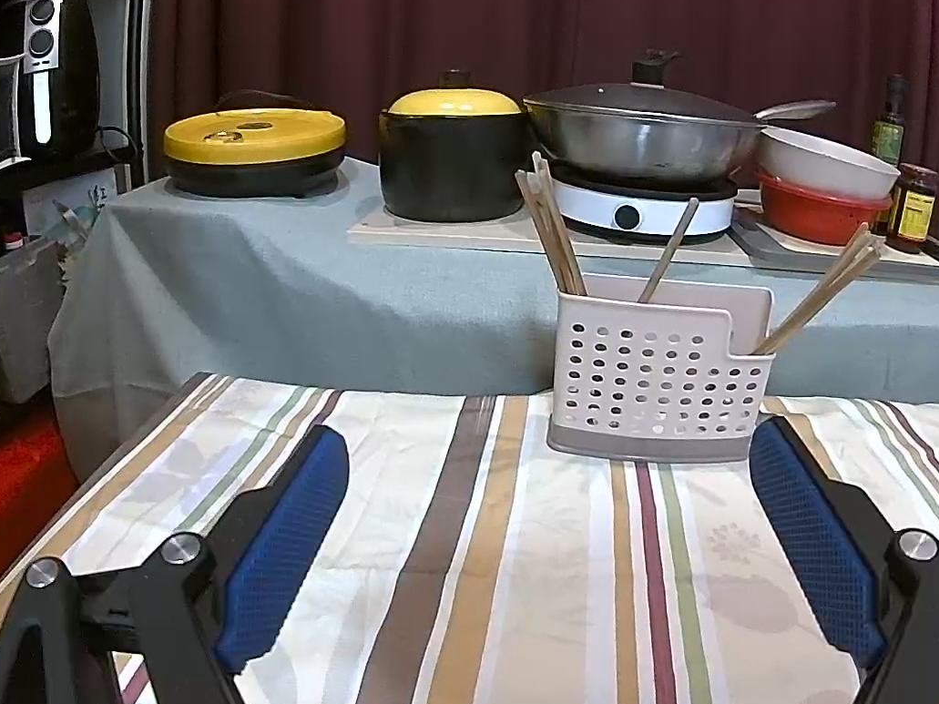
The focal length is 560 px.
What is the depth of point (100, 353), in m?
0.623
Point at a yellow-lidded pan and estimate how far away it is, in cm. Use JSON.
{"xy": [256, 152], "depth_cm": 66.3}
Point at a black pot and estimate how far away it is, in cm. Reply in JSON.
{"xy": [454, 157], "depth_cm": 70.0}
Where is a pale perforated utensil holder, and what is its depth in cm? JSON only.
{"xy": [661, 380], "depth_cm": 44.2}
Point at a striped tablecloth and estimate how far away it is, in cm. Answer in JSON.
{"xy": [541, 626], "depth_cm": 29.5}
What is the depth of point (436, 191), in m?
0.717
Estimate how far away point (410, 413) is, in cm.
51.3
